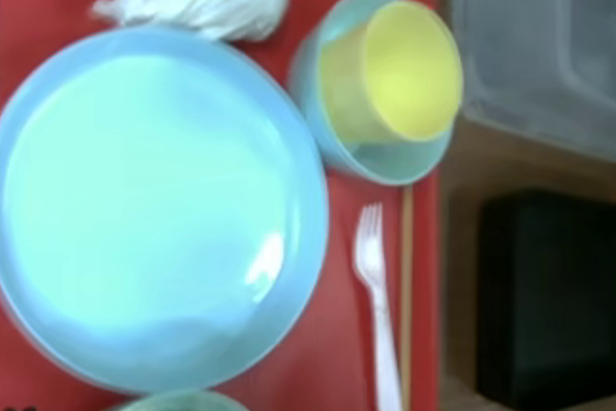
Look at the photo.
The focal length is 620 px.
Input: If you put the yellow cup next to the pale-blue plate at (153,200) on a table, which would be longer?
A: the pale-blue plate
B: the yellow cup
Output: A: the pale-blue plate
Input: Across the image, toward the pale-blue plate at (153,200), which way does the bowl at (390,162) need to go? Left or right?
A: left
B: right
Output: A: left
Input: Express, in the camera's frame, the shift needed to bring the yellow cup at (390,65) to the location of the pale-blue plate at (153,200): left/right, up/down, forward/back.
A: right: 124 millimetres / up: 71 millimetres / back: 5 millimetres
B: left: 124 millimetres / down: 71 millimetres / back: 5 millimetres
C: left: 124 millimetres / up: 71 millimetres / back: 5 millimetres
D: right: 124 millimetres / down: 71 millimetres / back: 5 millimetres
Output: B: left: 124 millimetres / down: 71 millimetres / back: 5 millimetres
Input: In the image, is the bowl at (390,162) down or up with respect to the yellow cup?
A: down
B: up
Output: A: down
